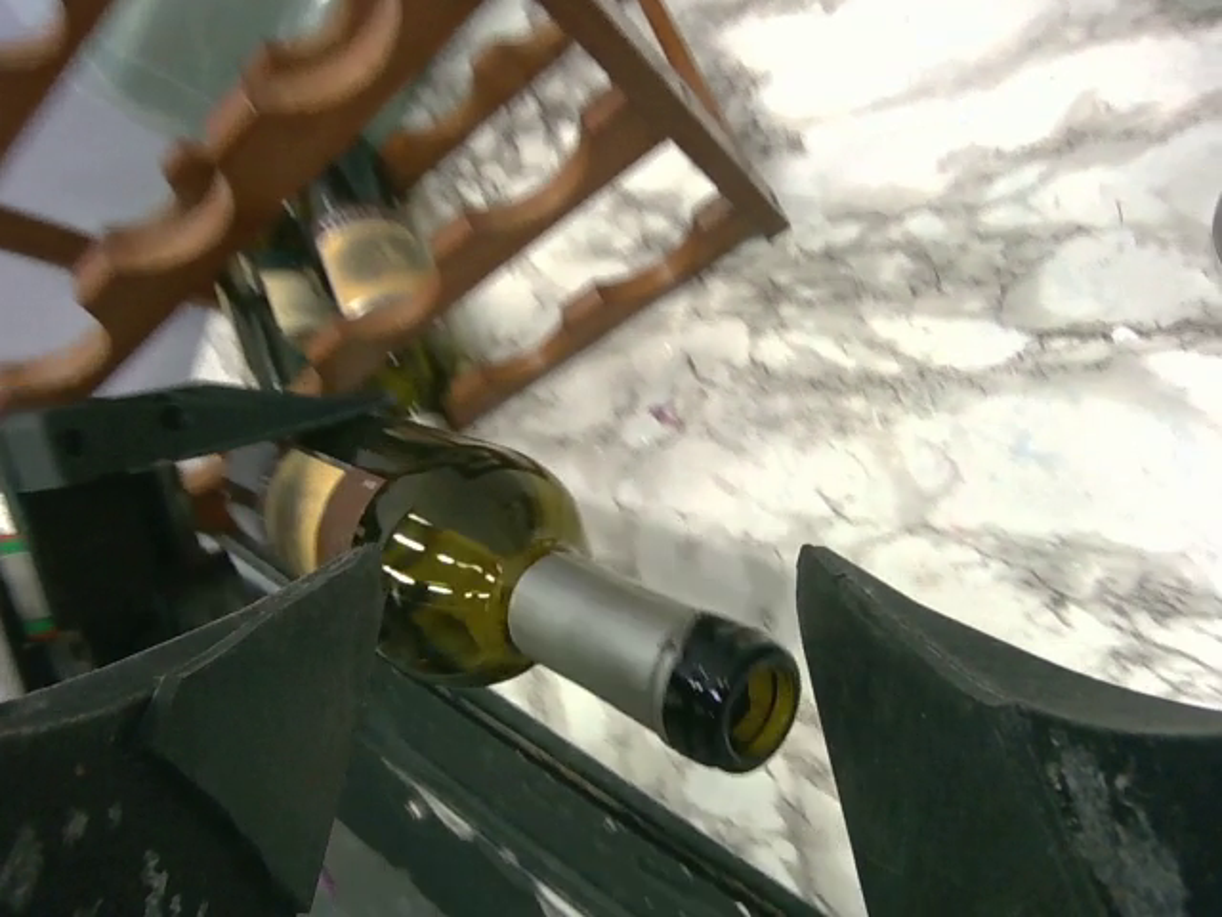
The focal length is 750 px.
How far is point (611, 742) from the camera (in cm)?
44.5
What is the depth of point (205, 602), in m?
0.271
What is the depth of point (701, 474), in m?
0.434
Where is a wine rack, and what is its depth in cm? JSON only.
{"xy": [302, 100], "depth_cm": 25.2}
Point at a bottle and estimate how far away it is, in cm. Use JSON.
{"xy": [493, 587], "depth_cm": 19.6}
